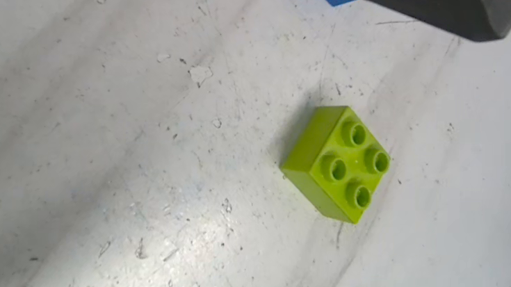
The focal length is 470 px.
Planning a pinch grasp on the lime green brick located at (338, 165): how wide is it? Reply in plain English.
36 mm wide.

